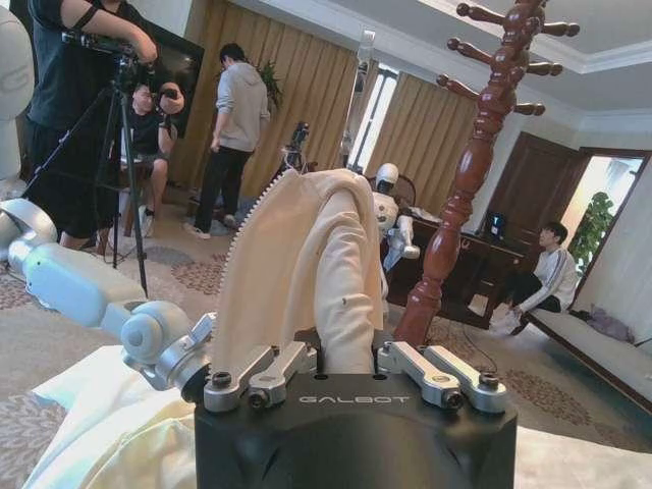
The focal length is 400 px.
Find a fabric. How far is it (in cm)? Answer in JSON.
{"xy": [555, 272], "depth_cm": 356.1}
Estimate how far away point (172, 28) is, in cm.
383.5
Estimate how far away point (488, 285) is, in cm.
399.4
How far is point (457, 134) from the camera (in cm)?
520.7
